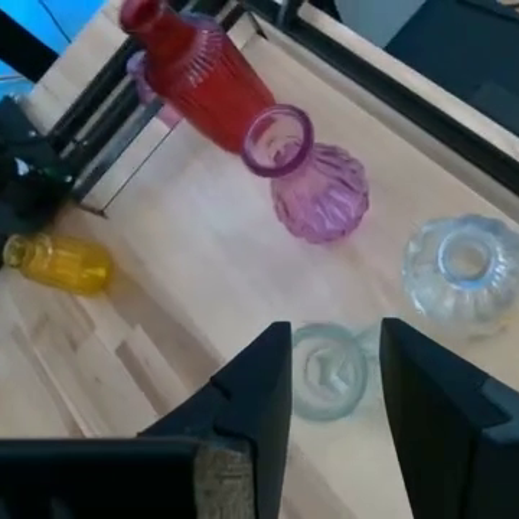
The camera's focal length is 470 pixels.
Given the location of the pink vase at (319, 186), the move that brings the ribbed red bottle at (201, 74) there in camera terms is 2.7 in right, 2.8 in down and 0.7 in back.
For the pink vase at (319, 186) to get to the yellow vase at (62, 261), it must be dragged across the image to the left.
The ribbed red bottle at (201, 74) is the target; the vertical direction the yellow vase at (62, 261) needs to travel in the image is up.
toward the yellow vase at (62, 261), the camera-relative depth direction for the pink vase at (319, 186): farther
